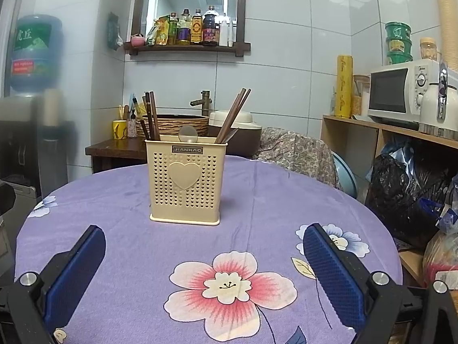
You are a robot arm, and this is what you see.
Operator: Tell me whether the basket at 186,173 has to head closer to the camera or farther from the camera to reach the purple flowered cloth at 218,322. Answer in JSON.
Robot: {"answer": "closer"}
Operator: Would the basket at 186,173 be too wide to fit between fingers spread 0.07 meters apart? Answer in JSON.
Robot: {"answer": true}
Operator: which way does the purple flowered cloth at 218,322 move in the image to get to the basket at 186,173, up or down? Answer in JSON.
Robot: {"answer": "up"}
